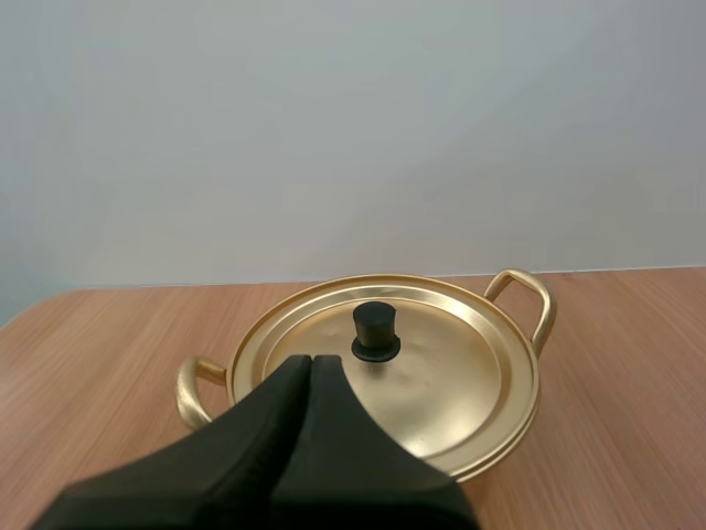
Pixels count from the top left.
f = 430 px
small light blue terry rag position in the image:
not in this picture
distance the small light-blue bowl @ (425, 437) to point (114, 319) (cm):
not visible
